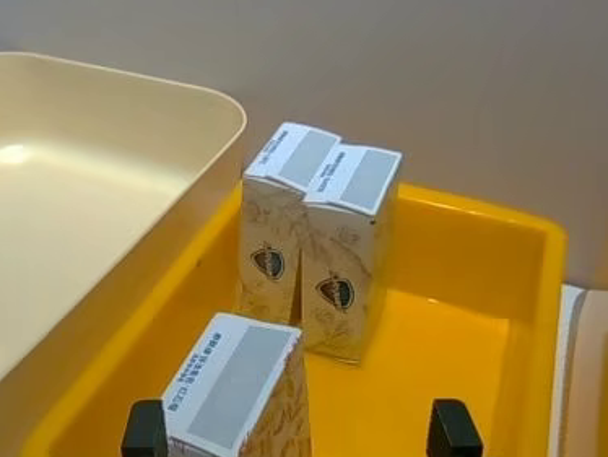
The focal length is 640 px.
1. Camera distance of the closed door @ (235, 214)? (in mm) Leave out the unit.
Not in view
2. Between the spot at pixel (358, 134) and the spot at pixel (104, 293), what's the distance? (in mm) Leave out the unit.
212
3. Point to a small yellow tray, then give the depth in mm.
(452, 308), 396 mm
